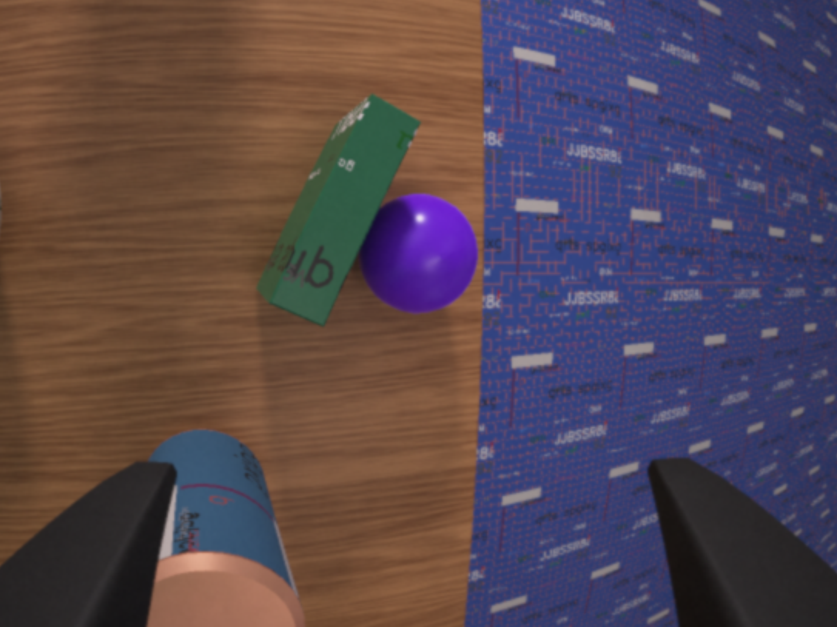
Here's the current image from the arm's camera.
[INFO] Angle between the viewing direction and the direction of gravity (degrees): 23
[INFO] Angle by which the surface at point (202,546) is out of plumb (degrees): 2
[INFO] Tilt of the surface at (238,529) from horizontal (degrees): 90
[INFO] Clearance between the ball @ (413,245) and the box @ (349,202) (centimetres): 0.8
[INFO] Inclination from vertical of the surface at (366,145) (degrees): 90
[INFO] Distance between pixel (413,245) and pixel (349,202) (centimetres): 3.7
